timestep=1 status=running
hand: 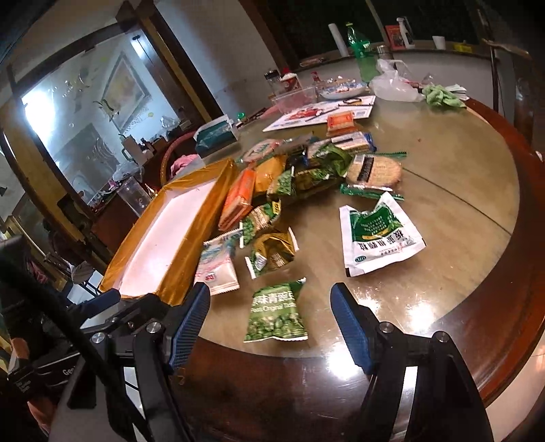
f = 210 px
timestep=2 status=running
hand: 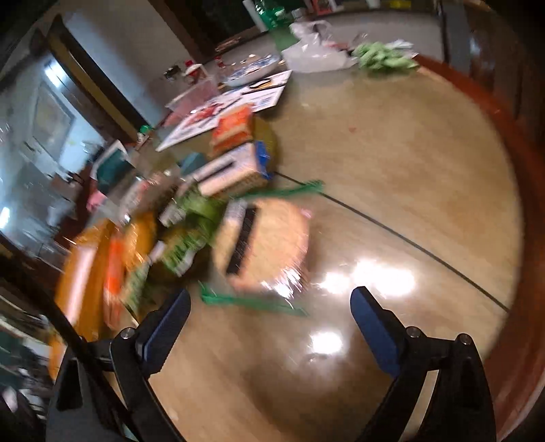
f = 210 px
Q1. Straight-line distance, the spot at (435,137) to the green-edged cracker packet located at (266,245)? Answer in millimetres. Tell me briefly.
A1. The distance is about 225 mm.

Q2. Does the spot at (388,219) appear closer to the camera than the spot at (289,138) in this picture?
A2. Yep.

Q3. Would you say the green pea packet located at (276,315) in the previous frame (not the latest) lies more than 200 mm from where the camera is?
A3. Nope.

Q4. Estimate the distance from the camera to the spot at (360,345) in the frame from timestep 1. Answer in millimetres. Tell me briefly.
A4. 69 mm.

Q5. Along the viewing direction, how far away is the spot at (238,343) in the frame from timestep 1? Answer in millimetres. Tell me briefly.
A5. Close to 204 mm.

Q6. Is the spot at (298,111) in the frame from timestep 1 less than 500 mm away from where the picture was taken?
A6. Nope.

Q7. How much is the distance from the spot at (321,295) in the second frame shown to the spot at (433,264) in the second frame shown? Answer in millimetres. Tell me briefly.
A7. Just about 91 mm.

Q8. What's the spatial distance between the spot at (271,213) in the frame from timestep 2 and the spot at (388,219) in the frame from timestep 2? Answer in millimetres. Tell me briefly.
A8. Looks like 96 mm.

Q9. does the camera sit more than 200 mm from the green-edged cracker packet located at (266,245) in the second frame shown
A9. Nope.

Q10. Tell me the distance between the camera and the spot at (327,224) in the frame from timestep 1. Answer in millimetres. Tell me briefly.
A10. It's 270 mm away.

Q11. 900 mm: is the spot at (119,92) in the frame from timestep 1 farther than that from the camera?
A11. Yep.

